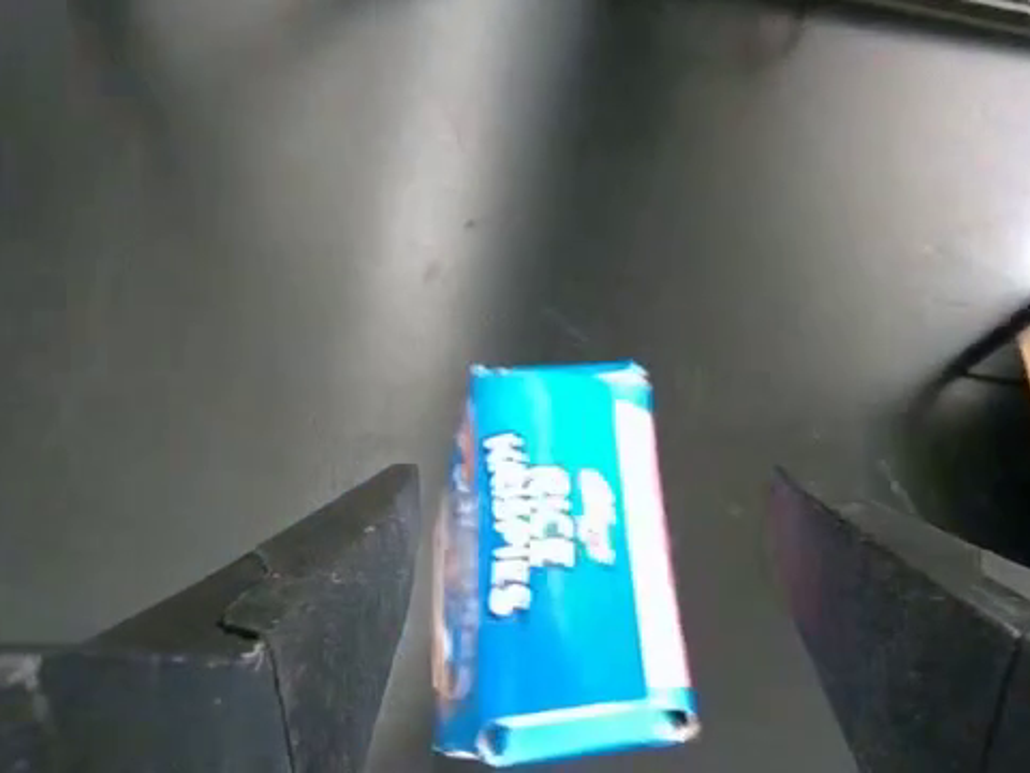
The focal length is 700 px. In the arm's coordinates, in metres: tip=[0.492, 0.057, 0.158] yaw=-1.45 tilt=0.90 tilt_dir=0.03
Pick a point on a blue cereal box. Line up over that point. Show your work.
Blue cereal box: pixel (558, 645)
Where the gripper would land: (590, 545)
Error right in the image ~ -0.006 m
Error up in the image ~ -0.016 m
Image right, in the arm's axes = (cos(yaw), sin(yaw)) = (cos(-1.45), sin(-1.45)) = (0.121, -0.993)
Image up, in the arm's axes = (-sin(yaw), cos(yaw)) = (0.993, 0.121)
Move = error right * image right + error up * image up = -0.006 * (0.121, -0.993) + (-0.016) * (0.993, 0.121) = (-0.017, 0.004) m
New position = tip + move = (0.492, 0.057) + (-0.017, 0.004) = (0.475, 0.061) m
Distance to move = sqrt((-0.017)**2 + 0.004**2) = 0.017 m
Lined up before the move (within 0.02 m)? 0.017 < 0.02, so yes
